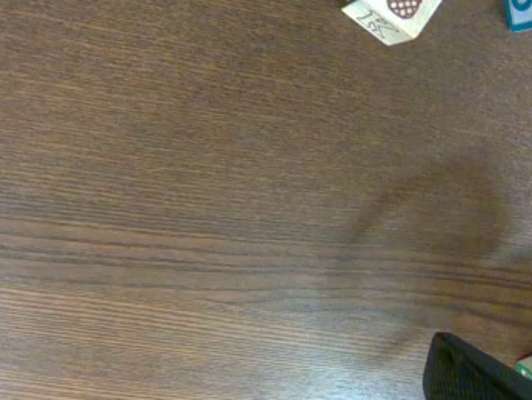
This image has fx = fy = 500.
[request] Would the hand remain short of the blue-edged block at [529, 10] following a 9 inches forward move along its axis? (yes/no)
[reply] no
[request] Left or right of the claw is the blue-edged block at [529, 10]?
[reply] Right, as far as I can tell.
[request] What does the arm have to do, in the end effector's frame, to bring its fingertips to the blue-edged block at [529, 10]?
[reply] Move 6.0 inches right, 1.7 inches up and 7.1 inches forward.
